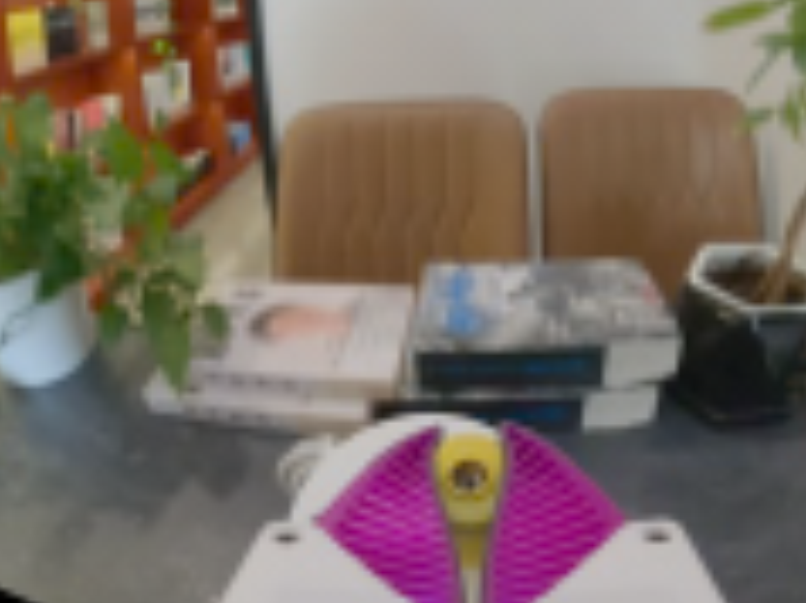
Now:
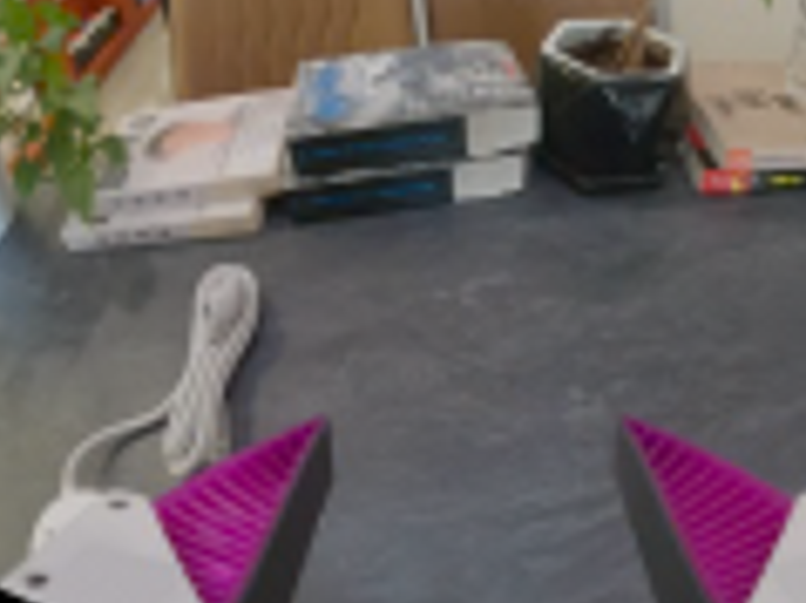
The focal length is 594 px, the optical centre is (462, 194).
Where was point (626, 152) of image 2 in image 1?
[764, 386]
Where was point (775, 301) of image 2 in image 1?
out of view
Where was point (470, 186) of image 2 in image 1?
[601, 416]
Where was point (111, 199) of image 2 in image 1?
[206, 371]
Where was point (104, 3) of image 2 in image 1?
[200, 144]
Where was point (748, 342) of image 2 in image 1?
out of view
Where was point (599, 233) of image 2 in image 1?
[729, 469]
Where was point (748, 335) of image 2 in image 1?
out of view
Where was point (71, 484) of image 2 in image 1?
out of view
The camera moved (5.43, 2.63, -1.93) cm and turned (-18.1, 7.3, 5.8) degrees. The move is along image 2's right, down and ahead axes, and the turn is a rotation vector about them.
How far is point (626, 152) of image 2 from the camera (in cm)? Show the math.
In image 1: (764, 386)
Lens distortion: too large to triangulate
Depth ≈ 49.1 cm
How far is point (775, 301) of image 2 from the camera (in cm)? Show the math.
In image 1: out of view, so can't triangulate
Depth ≈ 40.7 cm
